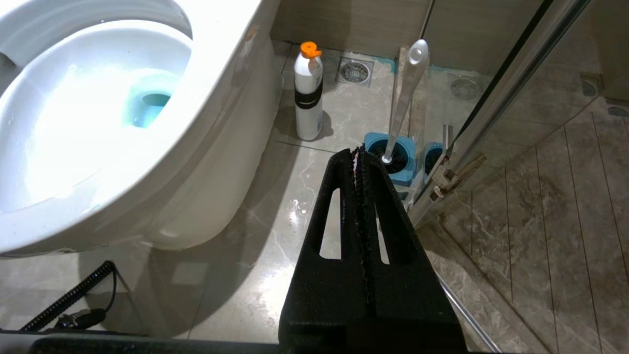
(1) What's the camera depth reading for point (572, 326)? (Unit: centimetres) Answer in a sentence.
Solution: I'd say 63.2cm.
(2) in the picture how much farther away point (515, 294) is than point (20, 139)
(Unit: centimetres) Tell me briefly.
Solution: Just about 17.1cm.
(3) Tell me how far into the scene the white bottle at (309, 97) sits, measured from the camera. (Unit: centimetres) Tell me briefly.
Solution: Roughly 69.2cm.
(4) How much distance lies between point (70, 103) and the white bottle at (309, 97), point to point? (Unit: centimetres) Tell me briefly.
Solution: Looks like 41.6cm.
